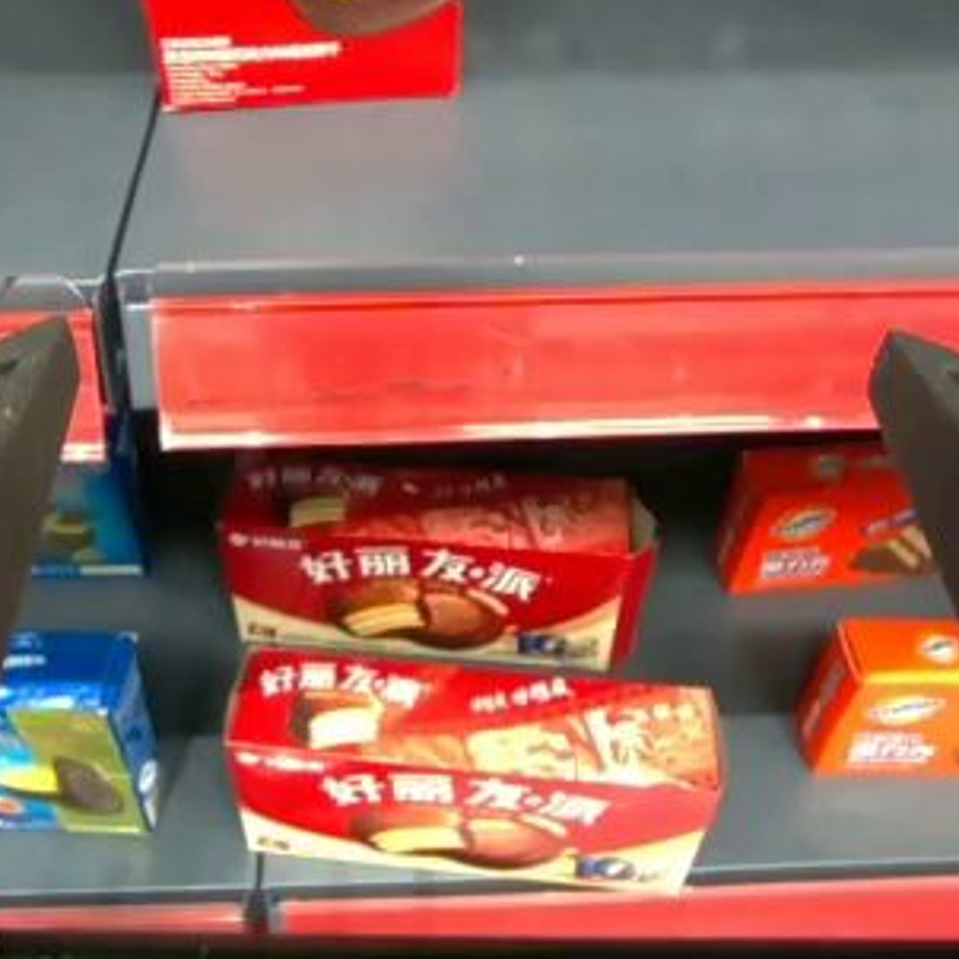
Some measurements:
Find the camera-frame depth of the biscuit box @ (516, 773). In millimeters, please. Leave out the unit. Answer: 462
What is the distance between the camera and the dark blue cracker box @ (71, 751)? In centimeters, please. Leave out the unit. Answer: 48.8
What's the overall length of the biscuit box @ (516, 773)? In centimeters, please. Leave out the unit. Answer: 21.8
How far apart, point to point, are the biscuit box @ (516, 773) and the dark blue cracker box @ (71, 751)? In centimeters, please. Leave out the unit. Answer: 20.7
